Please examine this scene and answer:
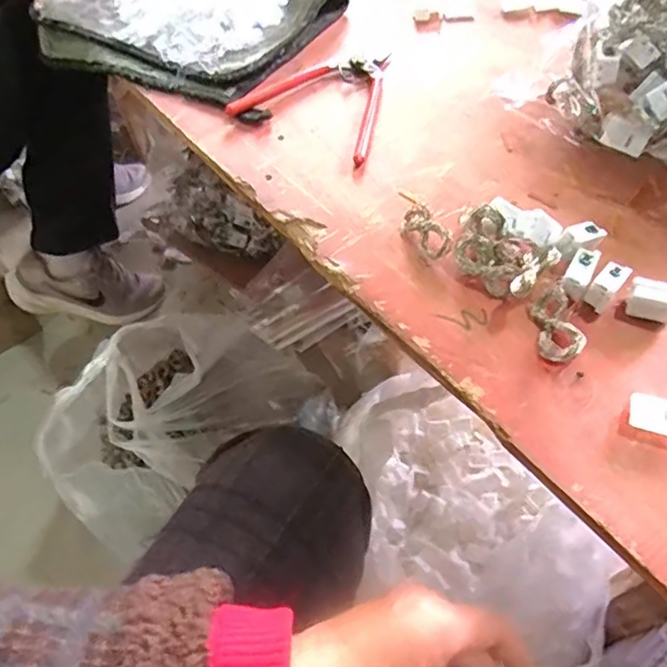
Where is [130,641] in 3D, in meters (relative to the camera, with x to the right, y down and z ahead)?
(-0.093, 0.141, 0.268)

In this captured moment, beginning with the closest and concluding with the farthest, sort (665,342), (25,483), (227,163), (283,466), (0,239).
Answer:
(665,342) < (283,466) < (227,163) < (25,483) < (0,239)

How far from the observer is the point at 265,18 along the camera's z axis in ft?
1.754

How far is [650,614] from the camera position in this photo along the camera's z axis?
55.1cm

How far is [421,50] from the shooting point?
1.707ft

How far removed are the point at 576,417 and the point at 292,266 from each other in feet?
1.511

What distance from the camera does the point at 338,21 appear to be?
0.547 m

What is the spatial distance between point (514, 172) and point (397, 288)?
0.448 ft

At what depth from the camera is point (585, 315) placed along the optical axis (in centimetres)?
33.6

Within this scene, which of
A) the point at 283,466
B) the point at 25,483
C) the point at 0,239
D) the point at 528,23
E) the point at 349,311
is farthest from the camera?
the point at 0,239

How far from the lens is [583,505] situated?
0.913 ft

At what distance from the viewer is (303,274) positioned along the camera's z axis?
69.5cm

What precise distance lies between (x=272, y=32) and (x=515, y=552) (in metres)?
0.587

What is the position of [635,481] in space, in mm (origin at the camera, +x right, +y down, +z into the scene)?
(147, 72, 281)

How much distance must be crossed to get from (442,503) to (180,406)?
0.360 meters

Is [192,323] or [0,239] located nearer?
[192,323]

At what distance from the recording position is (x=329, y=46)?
1.753 feet

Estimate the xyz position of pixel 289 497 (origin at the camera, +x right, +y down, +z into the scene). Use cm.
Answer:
(-2.7, 10.2, 36.1)

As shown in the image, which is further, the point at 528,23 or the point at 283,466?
the point at 528,23

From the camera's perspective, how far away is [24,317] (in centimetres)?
100.2

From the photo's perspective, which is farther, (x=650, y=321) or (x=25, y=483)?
(x=25, y=483)

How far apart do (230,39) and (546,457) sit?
44.3 centimetres

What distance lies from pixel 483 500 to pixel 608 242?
44.9 centimetres
